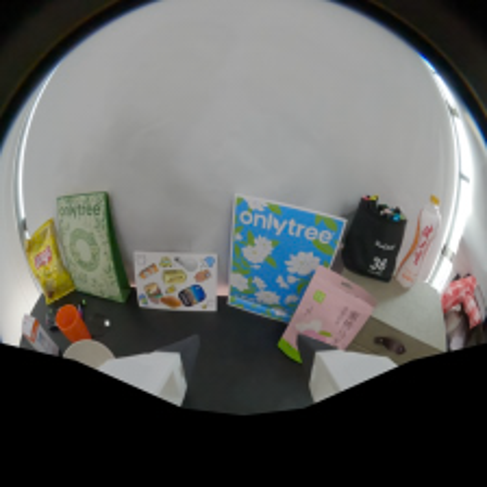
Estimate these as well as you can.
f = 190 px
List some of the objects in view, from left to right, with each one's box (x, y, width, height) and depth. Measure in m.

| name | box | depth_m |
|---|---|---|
| blue floral box | [228, 193, 118, 129] | 0.362 |
| pink package | [278, 265, 98, 96] | 0.297 |
| black marker bag | [341, 200, 66, 83] | 0.316 |

